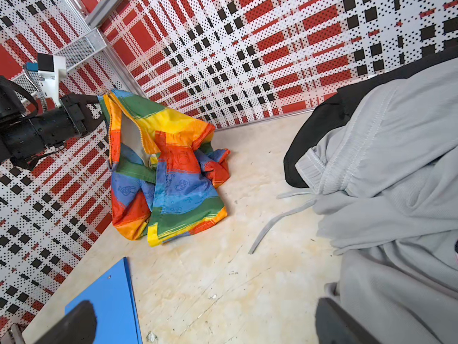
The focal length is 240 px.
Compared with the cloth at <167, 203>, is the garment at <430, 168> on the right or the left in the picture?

Right.

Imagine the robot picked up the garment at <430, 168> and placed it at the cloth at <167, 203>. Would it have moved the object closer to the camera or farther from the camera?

Farther.

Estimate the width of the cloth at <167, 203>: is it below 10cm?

No.

